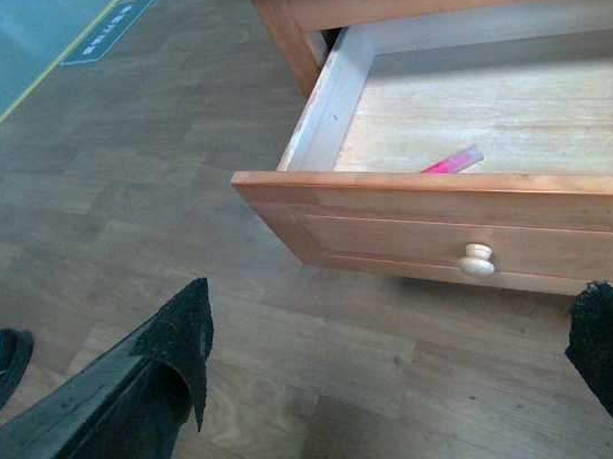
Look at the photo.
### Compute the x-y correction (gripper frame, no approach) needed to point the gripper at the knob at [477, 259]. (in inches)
Right by 3.2 inches, then down by 5.1 inches.

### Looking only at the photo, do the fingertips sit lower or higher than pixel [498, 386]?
Higher.

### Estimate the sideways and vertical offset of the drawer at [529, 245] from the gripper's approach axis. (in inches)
Right by 4.5 inches, then down by 4.6 inches.

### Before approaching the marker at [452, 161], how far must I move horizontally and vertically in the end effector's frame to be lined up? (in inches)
Right by 3.4 inches, then down by 4.5 inches.

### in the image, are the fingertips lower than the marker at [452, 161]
Yes.

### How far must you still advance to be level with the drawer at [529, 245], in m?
Approx. 0.173 meters.

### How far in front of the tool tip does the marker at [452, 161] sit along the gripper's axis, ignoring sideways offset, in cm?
Approx. 30.3 centimeters.

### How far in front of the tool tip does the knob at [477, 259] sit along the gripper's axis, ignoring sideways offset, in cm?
Approx. 17.6 centimeters.

